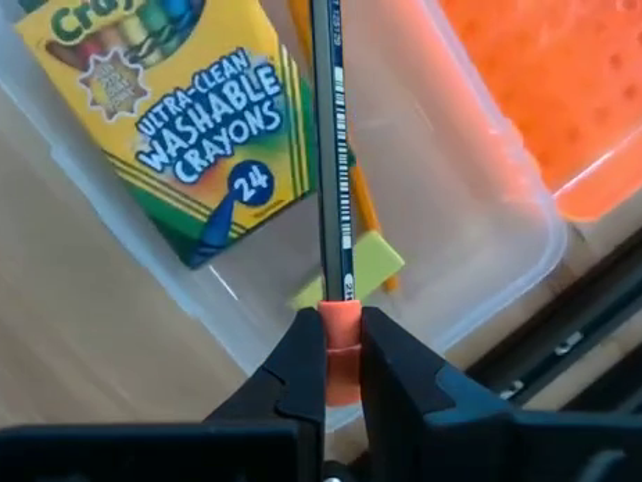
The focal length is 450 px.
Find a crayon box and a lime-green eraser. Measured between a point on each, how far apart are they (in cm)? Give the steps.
Crayon box: at (171, 70), depth ≈ 15.1 cm
Lime-green eraser: at (377, 259), depth ≈ 19.4 cm
Difference across the image ≈ 10.0 cm
Depth difference = 19.4 − 15.1 = 4.3 cm
Total distance = √(difference across the image² + depth difference²) = √(10.0² + 4.3²) = 10.9 cm
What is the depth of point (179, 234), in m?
0.163
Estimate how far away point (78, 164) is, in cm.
18.3
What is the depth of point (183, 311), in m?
0.202
